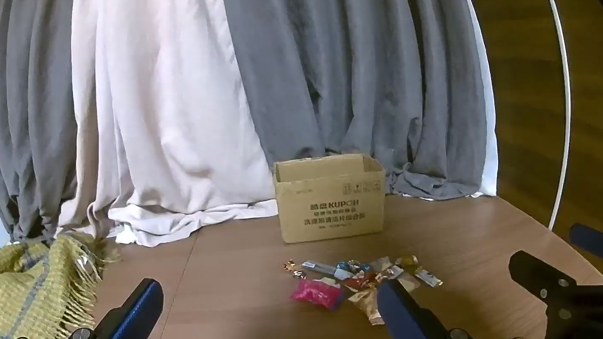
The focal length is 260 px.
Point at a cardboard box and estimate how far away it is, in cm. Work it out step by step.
Pixel: (330, 196)
Opposite edges: (277, 203), (384, 191)
Span in the image = sqrt((384 - 277)^2 + (203 - 191)^2) = 108 px
Real span: about 22.5 cm
Depth = focal length * real span / span in the image = 260 * 22.5 / 108 = 54.2 cm
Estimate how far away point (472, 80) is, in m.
0.463
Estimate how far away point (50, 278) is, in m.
0.417
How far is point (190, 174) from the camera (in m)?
0.673
